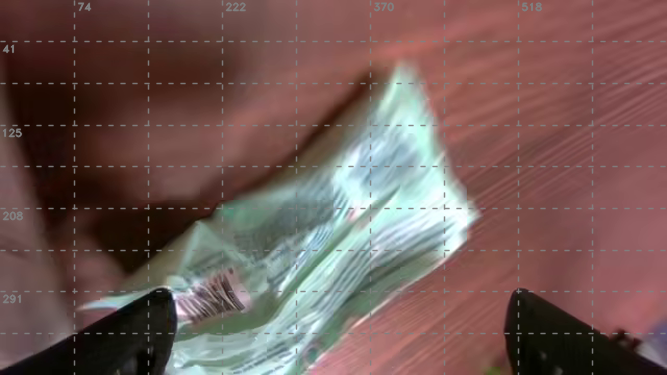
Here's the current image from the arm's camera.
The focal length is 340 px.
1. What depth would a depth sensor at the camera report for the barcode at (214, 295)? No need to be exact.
Approx. 0.13 m.
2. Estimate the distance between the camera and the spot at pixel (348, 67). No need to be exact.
Approx. 0.12 m.
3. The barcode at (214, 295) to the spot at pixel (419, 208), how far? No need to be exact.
Approx. 0.10 m.
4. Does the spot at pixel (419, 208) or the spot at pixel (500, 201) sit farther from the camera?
The spot at pixel (500, 201).
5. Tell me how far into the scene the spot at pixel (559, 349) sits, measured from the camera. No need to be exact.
Approx. 0.07 m.
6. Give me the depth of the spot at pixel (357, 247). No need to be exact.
Approx. 0.15 m.
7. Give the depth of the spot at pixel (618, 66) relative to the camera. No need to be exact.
Approx. 0.19 m.
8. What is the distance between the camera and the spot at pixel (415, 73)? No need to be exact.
Approx. 0.14 m.
